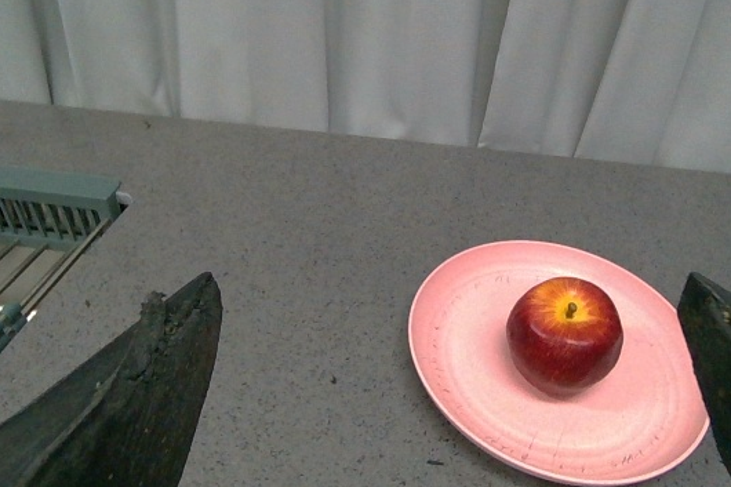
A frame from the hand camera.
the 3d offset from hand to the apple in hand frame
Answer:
Right: 10.7 centimeters, down: 20.4 centimeters, forward: 19.6 centimeters.
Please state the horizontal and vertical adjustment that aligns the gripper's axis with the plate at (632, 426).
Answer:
Right: 16.1 centimeters, down: 27.4 centimeters.
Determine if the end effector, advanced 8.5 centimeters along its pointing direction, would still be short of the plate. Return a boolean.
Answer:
True
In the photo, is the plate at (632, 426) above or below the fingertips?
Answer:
Below.
